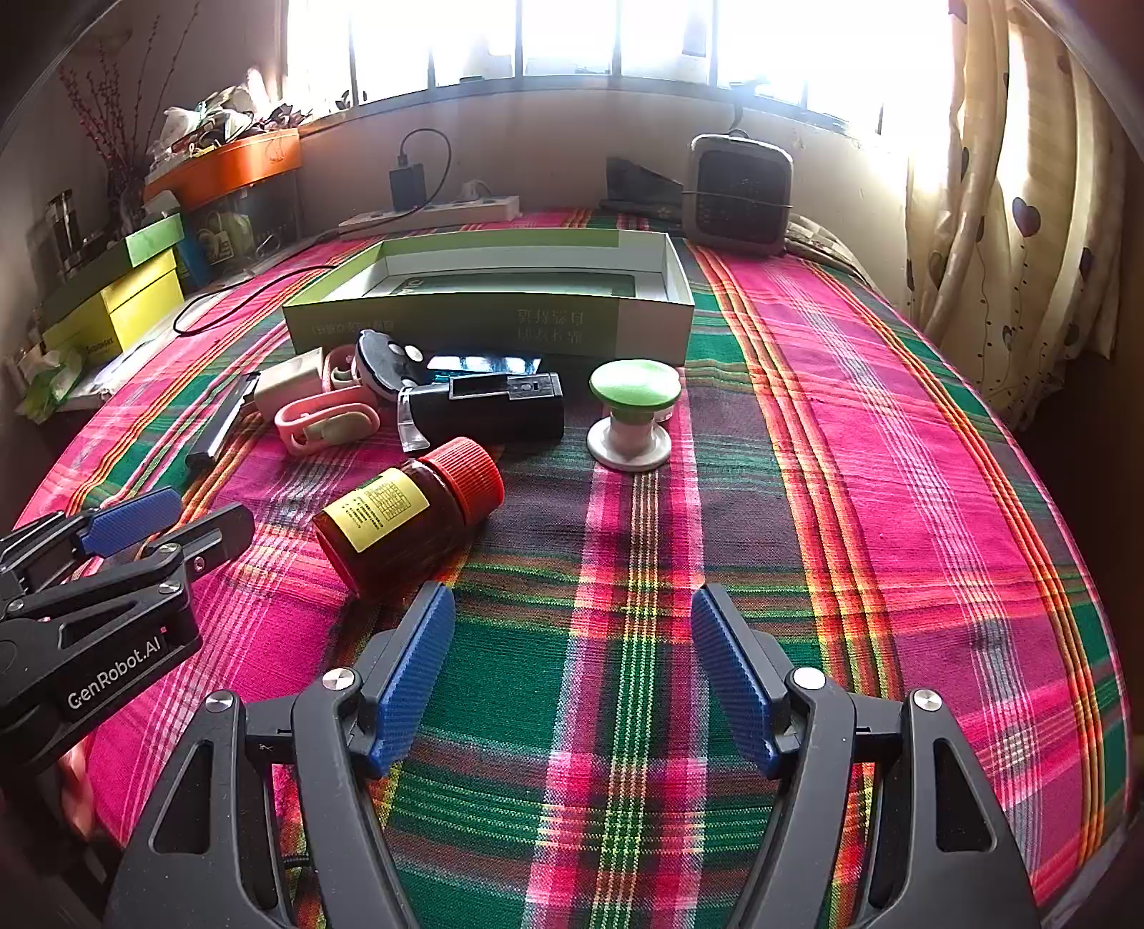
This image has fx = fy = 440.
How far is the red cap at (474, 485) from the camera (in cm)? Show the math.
True size ~ 2.6 cm
Edge pixels: (444, 443), (492, 510)
Size in pixels = sqrt((492 - 444)**2 + (510 - 443)**2) = 82 px
Distance from the camera = focal length * true size / size in pixels = 440 * 2.6 / 82 = 14.0 cm
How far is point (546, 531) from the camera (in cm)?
14.7
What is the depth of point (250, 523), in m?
0.14
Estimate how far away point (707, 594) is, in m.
0.10
